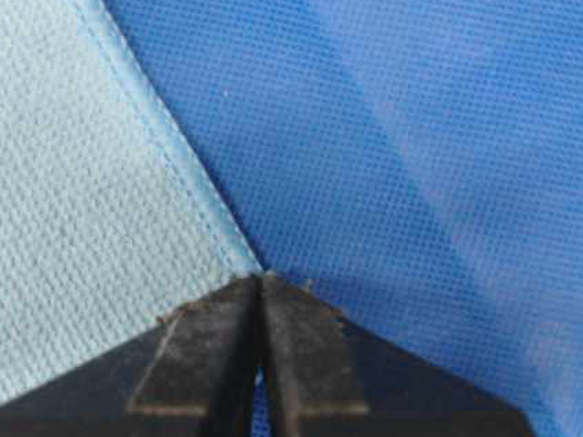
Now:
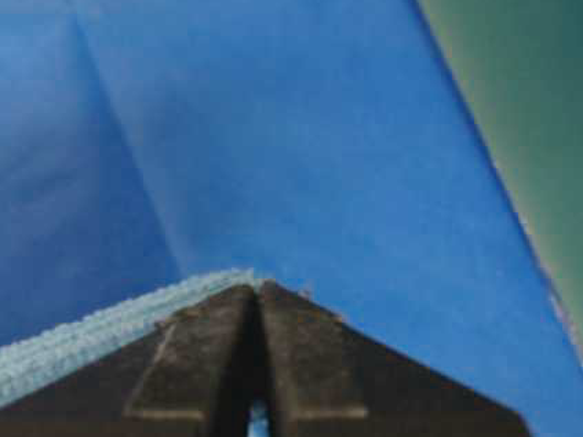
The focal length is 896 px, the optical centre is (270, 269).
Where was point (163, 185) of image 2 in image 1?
out of view
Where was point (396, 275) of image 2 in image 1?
out of view
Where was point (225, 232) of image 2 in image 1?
out of view
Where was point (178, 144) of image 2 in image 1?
out of view
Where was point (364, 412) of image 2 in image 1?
on the gripper
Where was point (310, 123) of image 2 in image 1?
out of view
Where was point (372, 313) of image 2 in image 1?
out of view
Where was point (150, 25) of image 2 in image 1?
out of view
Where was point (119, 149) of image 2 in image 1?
out of view
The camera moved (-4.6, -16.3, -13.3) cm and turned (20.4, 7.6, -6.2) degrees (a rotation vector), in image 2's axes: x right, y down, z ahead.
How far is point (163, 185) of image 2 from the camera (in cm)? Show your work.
In image 1: out of view, so can't triangulate
Estimated depth ~ 36.8 cm
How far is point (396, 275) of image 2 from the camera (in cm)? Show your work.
In image 1: out of view, so can't triangulate
Estimated depth ~ 37.6 cm
